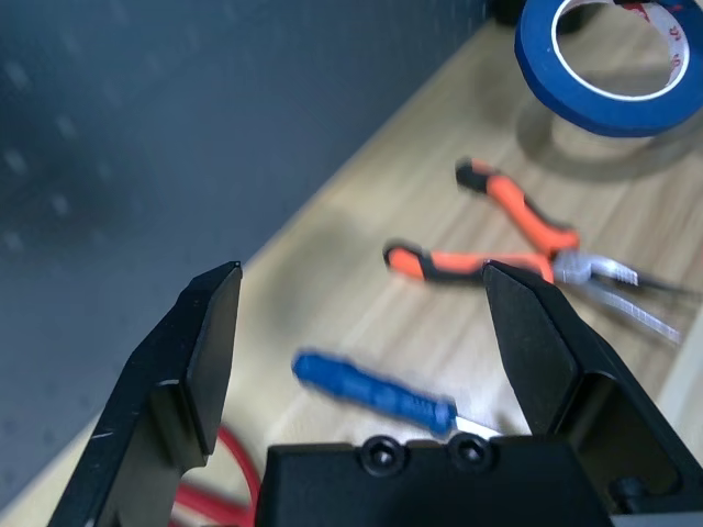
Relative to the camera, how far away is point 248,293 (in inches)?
12.12

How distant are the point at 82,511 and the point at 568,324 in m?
0.091

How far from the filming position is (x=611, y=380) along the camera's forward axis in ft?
0.258

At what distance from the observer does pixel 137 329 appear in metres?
0.229

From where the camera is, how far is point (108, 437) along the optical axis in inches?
2.65

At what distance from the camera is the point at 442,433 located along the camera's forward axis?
0.665 feet

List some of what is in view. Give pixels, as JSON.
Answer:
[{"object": "screwdriver", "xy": [375, 391]}]

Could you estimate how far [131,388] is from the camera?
76mm

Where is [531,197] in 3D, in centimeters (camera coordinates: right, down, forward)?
(11.6, -4.5, 28.0)

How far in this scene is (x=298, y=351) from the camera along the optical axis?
0.265 m

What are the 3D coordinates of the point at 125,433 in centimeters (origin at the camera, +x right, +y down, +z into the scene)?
(-3.6, 2.6, 6.8)

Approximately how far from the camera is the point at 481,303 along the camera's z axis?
245 mm
